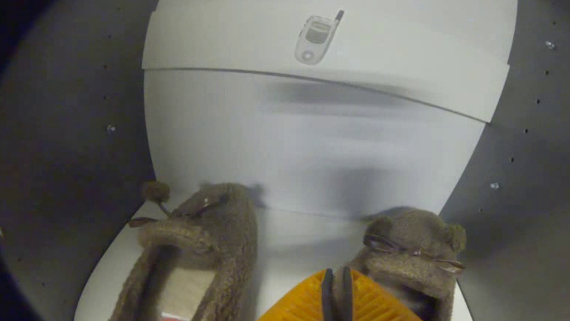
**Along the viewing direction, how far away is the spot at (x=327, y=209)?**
24.5 centimetres

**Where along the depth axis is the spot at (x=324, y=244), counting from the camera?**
21.2 centimetres

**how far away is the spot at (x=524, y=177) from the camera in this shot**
10.9 centimetres

